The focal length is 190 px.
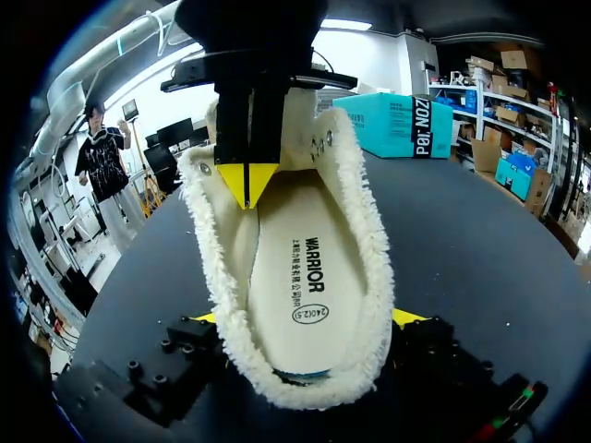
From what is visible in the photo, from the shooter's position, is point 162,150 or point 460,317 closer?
point 460,317

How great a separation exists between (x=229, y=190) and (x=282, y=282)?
7.4cm

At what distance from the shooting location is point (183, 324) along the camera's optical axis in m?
0.070

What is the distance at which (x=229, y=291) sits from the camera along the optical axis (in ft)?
0.240

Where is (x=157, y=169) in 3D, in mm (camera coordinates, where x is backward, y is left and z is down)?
(-1742, 1840, -806)

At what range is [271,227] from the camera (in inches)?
5.64

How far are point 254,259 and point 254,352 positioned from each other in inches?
2.73

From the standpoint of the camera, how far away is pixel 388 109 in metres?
0.302

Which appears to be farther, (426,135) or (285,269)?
(426,135)

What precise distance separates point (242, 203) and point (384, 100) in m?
0.350

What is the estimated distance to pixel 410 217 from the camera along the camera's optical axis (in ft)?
0.618

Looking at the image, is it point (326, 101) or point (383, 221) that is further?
point (326, 101)

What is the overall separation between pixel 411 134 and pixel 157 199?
319.4cm

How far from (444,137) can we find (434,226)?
0.356 meters

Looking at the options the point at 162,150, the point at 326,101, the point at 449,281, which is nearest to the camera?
the point at 449,281

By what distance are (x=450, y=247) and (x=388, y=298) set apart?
0.127 meters

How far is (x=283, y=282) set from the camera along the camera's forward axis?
0.107 metres

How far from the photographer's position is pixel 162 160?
71.38 inches

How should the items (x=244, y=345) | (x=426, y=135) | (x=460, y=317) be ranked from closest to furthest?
1. (x=244, y=345)
2. (x=460, y=317)
3. (x=426, y=135)

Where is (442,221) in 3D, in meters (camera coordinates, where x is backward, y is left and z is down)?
(-0.176, -0.148, -0.016)

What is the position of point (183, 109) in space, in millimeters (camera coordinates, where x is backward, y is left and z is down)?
(-2180, 2039, -2060)

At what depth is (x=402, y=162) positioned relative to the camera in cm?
34.7

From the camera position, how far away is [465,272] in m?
0.118
